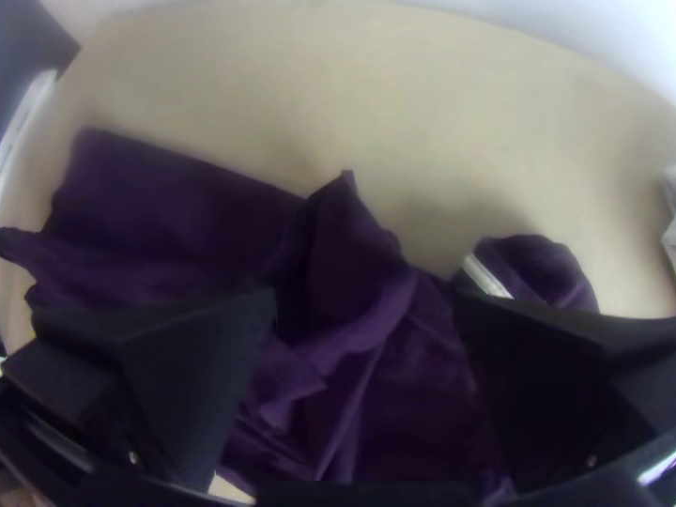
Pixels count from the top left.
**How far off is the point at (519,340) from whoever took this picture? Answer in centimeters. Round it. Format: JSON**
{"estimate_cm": 7}

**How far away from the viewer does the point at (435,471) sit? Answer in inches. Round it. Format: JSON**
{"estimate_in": 6}

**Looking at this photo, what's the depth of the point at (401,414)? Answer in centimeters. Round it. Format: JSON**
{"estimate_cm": 16}

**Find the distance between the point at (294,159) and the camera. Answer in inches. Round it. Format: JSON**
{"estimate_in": 9}

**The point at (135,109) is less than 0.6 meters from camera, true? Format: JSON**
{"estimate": true}

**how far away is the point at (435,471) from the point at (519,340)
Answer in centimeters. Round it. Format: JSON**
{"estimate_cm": 13}

